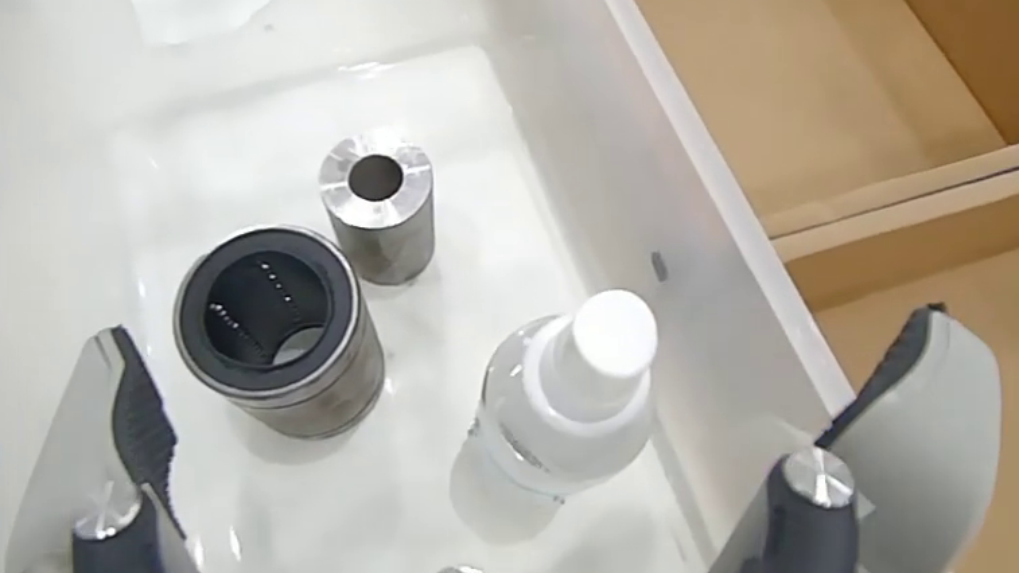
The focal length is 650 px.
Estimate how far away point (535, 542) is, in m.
0.221
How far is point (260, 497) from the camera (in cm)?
22.3
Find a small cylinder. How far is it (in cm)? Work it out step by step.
Pixel: (378, 182)
Endpoints: (374, 133), (378, 282)
Size in the image = √((378 − 374)² + (282 − 133)²) = 149 px
Real size ≈ 5.6 cm
Depth = focal length × real size ÷ size in the image = 650 × 5.6 ÷ 149 = 24.4 cm
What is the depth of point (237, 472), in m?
0.225
